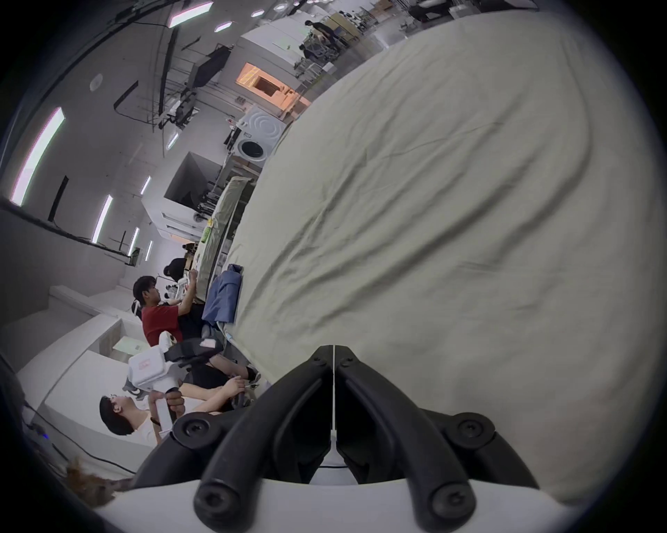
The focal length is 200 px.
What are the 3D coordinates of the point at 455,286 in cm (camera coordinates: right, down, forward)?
(10.6, 1.7, 15.1)

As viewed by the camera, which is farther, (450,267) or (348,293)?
(348,293)

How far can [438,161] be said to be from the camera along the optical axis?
0.193 metres

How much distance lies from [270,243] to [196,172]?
8250 millimetres

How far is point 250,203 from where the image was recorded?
911 mm

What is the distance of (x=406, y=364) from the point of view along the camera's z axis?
0.162 meters

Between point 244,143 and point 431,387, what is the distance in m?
3.174

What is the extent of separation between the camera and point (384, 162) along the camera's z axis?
264 mm

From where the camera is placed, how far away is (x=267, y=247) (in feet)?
1.612

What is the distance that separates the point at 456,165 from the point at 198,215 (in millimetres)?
7147

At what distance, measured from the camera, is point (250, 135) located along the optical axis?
2149 millimetres

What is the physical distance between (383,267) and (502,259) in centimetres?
12.3

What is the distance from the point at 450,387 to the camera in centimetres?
12.5

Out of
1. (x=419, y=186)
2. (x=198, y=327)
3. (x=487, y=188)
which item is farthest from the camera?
(x=198, y=327)

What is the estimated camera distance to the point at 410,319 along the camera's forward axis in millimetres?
175

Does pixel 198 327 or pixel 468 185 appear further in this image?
pixel 198 327

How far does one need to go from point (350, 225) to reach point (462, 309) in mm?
185

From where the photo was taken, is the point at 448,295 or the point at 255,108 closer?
the point at 448,295

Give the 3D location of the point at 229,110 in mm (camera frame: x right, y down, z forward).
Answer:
(-3963, -5962, 5261)

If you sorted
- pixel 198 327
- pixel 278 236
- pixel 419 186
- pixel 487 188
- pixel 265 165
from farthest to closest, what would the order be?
pixel 198 327
pixel 265 165
pixel 278 236
pixel 419 186
pixel 487 188

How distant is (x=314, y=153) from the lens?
477 mm

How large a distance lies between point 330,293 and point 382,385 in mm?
197

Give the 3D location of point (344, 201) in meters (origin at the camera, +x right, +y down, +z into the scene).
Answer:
(0.018, -0.104, 0.303)
